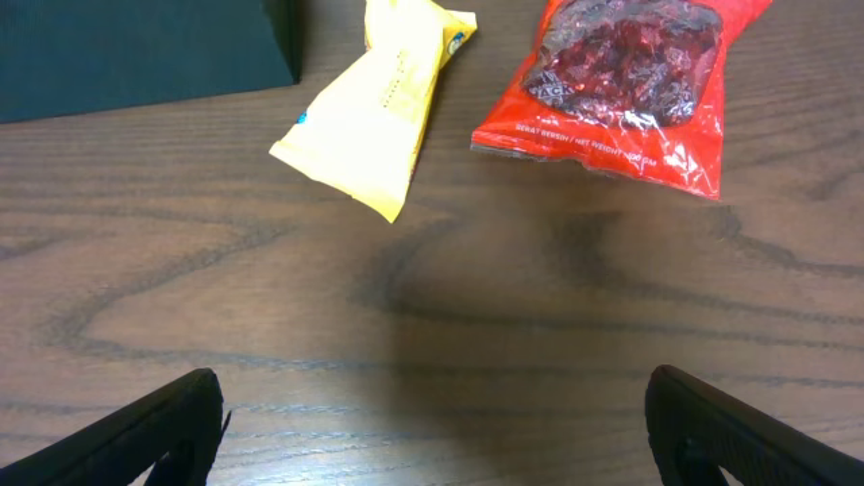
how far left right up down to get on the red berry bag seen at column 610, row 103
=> 3.2 in to the right and 1.8 in up, then it's aligned.
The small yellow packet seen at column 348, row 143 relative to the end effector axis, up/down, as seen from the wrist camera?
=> Target offset 1.1 in up.
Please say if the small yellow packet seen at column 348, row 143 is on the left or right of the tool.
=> Pretty sure it's left.
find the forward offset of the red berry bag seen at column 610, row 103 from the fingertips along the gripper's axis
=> The red berry bag seen at column 610, row 103: 5.3 in.
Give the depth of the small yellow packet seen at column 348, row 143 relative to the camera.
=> It's 8.1 in away.
